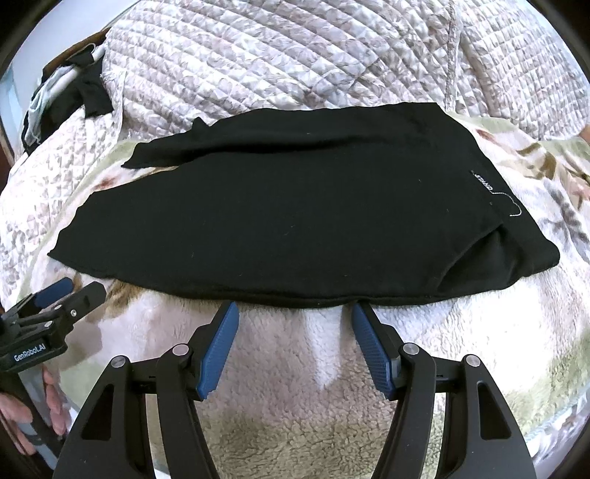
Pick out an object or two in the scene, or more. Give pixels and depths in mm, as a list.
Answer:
- fluffy blanket [295, 424]: 83 mm

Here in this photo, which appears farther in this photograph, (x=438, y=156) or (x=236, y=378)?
(x=438, y=156)

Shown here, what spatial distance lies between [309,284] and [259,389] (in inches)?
2.50

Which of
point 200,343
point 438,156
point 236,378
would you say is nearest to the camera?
point 200,343

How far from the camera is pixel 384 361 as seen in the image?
0.067 m

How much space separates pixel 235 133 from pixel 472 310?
0.998 feet

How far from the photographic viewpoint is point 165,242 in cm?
16.7

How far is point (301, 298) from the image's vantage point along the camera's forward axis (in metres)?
0.121

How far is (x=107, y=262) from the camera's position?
16.4 cm

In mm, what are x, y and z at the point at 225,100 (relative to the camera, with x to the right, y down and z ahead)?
(-133, -289, 366)

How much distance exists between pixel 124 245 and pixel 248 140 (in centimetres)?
18.2

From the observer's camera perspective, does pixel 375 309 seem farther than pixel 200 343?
Yes

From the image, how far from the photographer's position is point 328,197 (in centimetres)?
17.6

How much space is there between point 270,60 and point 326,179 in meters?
0.324

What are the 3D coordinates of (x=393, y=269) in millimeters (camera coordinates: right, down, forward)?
(58, 13, 122)

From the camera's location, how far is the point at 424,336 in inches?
3.98

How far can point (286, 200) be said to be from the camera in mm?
180

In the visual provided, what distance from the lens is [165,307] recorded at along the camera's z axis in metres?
0.134
